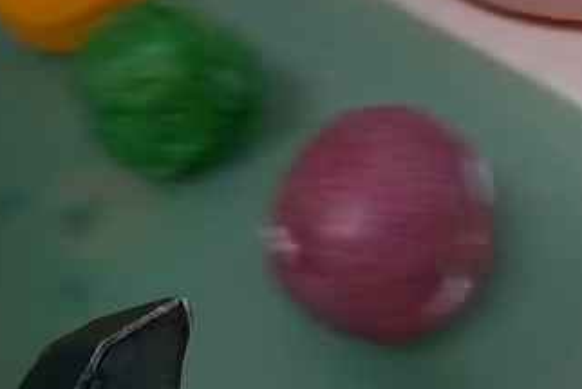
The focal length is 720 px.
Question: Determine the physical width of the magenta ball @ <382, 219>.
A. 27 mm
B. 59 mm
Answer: B. 59 mm

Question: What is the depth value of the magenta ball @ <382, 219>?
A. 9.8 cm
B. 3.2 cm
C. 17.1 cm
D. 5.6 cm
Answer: C. 17.1 cm

